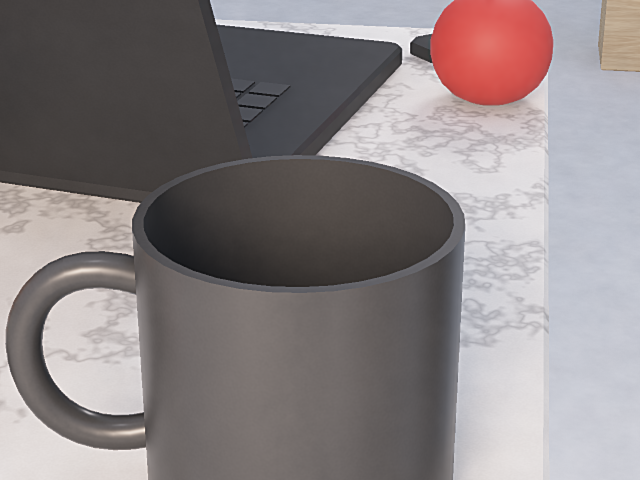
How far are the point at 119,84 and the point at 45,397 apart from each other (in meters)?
0.183

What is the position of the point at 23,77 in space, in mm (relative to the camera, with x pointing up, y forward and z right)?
(64, 543, -118)

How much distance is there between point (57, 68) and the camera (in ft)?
1.745

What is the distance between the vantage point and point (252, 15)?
3509 mm

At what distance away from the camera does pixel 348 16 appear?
11.484ft

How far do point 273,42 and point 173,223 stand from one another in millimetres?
386

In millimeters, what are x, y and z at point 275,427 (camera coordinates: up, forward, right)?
(-46, 337, -11)

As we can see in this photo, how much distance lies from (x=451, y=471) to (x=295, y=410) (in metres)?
0.068

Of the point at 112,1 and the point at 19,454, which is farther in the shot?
the point at 112,1

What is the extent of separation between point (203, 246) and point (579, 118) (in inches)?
98.37

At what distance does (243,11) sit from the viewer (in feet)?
11.623

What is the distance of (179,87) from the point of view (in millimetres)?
519

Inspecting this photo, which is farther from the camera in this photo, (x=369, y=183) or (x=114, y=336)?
(x=114, y=336)

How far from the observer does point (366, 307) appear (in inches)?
12.84

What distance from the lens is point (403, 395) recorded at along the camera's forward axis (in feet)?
1.126

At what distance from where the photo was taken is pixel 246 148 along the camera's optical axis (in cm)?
54.4

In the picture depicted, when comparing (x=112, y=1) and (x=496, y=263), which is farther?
(x=496, y=263)
